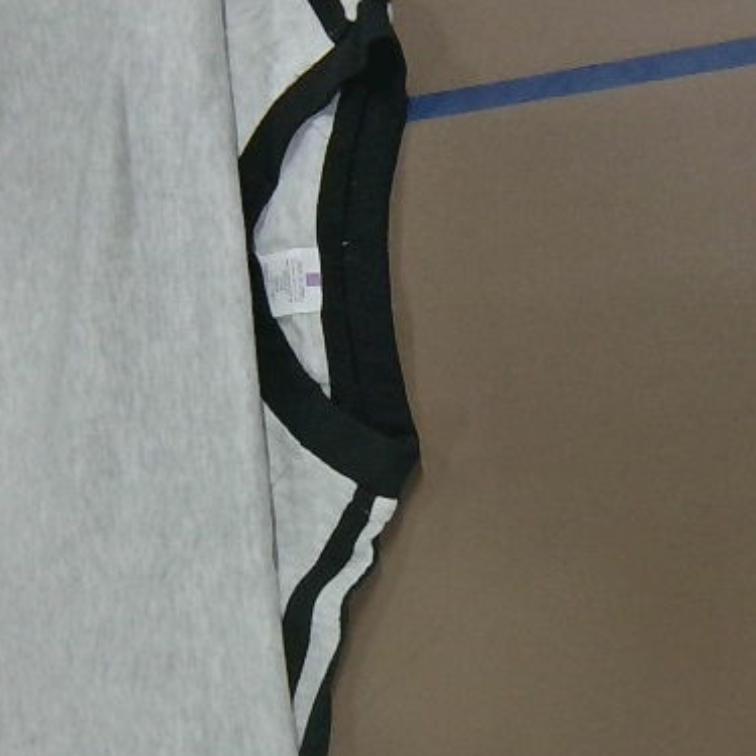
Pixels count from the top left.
Query: Range to the small white label @ (293, 277) (meters)? No need to be exact. Format: JSON
Result: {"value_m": 0.36}
Query: I'd like to know the width of the small white label @ (293, 277). Measure in meters. No need to be exact. Format: JSON
Result: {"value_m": 0.02}
